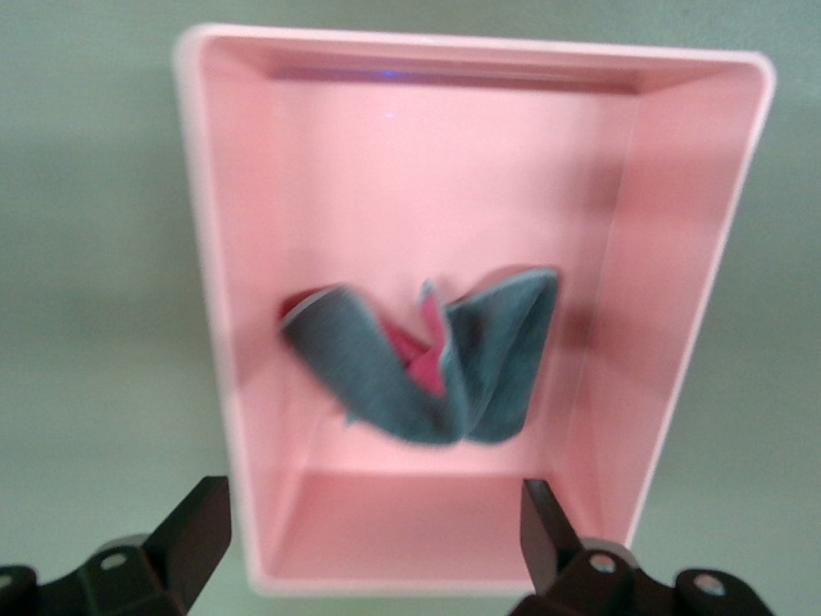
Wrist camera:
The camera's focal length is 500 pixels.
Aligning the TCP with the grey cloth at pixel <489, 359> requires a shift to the right.
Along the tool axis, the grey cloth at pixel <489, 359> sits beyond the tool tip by 7.0 inches.
